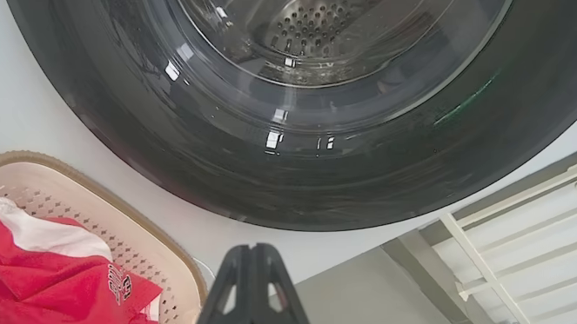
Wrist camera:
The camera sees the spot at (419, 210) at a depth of 17 in.
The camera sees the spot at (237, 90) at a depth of 18 in.
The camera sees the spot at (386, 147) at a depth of 18 in.
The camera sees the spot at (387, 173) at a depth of 18 in.
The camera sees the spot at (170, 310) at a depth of 22 in.
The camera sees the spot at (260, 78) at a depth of 18 in.
